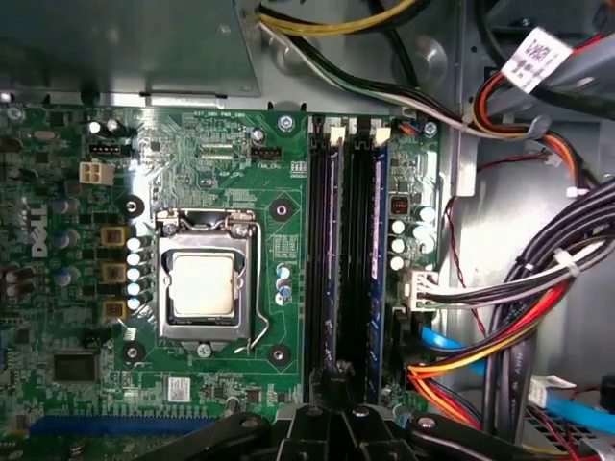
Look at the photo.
[request] Which is at a greater distance from the camera, the surface at (459,149) or the surface at (513,92)?
[reply] the surface at (459,149)
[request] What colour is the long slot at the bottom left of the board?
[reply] The long slot is blue.
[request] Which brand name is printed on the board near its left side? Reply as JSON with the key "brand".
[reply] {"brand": "DELL"}
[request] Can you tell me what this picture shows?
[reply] It shows the inside of an open desktop computer case, with a circuit board holding a processor and memory sticks, bundles of cables on the right, and a dark gripper at the bottom edge.
[request] how far away is the green board at (222,145) from the camera in this shot
[reply] 191 mm
[request] Find the distance between the green board at (222,145) and the surface at (459,149).
[reply] 123 mm
[request] Give me the range from the camera to the surface at (148,434).
[reply] 187 mm
